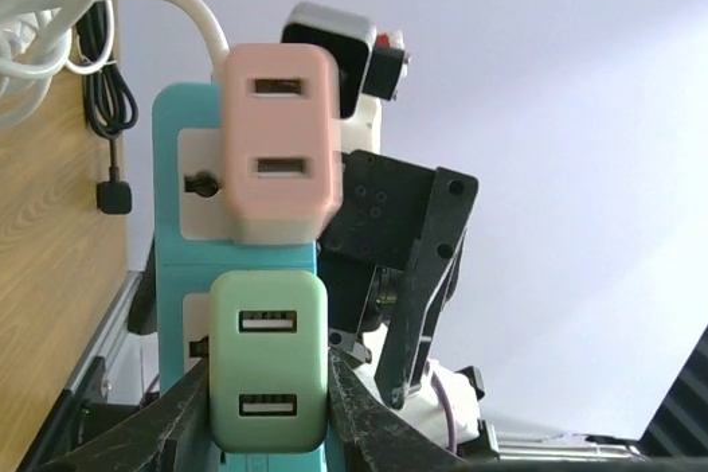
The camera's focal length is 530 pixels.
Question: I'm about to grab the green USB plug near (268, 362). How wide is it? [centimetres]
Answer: about 2.5 cm

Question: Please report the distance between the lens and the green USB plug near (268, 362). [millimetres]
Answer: about 112 mm

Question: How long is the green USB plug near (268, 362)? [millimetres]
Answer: about 39 mm

